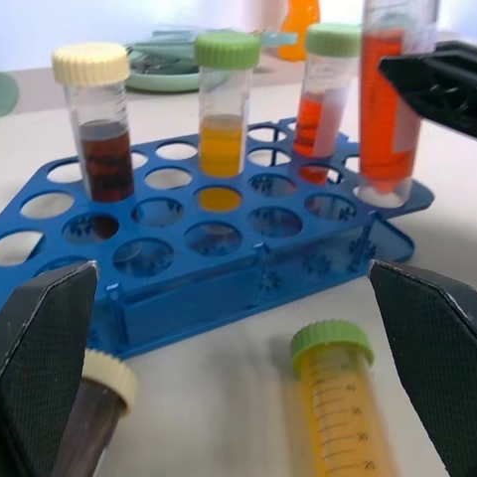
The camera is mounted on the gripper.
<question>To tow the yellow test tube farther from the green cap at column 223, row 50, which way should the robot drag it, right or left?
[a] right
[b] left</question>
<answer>[a] right</answer>
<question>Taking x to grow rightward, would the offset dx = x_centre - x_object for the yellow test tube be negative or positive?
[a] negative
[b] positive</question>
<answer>[a] negative</answer>
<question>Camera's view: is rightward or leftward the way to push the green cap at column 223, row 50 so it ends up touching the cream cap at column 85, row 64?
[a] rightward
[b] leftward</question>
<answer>[b] leftward</answer>
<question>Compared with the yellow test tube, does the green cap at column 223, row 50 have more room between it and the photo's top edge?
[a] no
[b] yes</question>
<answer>[a] no</answer>
